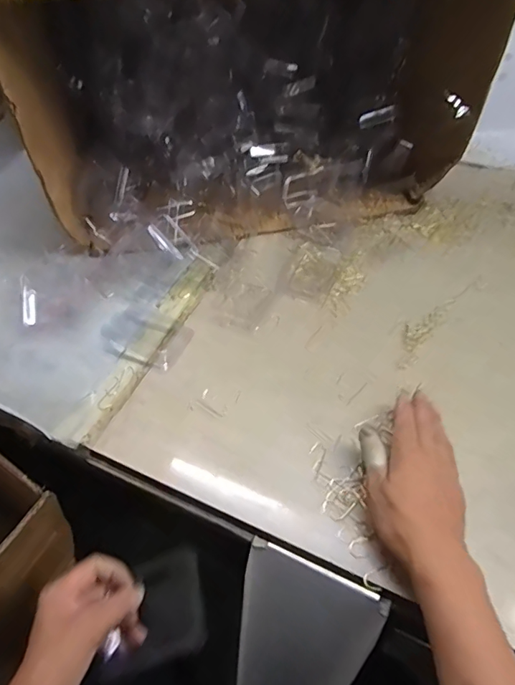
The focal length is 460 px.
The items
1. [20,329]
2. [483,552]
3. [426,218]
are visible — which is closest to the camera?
[483,552]

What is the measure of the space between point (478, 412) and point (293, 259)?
0.987 ft

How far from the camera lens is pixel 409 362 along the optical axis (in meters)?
0.541

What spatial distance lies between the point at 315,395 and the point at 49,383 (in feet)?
0.995

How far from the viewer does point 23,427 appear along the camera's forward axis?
492 mm

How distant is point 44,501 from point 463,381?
45.9cm

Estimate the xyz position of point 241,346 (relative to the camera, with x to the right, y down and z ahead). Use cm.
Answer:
(-2.1, 0.3, 55.9)

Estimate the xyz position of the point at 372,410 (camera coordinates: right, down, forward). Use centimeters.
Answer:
(11.9, 6.9, 49.9)

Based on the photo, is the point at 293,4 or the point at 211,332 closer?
the point at 211,332

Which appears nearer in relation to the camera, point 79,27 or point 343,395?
point 343,395

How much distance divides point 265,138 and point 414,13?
0.282 meters

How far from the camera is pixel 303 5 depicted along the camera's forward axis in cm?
64.4

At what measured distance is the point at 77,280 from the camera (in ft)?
2.026

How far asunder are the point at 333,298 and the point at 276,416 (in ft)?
0.631

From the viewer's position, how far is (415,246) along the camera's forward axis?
68.3 cm

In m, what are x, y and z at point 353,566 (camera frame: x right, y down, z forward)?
(0.078, 0.185, 0.404)

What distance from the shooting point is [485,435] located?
48.6 cm

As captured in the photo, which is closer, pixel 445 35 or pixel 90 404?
pixel 90 404

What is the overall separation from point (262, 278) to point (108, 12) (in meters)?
0.489

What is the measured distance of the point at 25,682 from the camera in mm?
340

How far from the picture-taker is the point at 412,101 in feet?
2.178

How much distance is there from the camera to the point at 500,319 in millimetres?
599

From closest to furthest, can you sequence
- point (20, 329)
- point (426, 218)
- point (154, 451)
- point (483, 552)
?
1. point (483, 552)
2. point (154, 451)
3. point (20, 329)
4. point (426, 218)
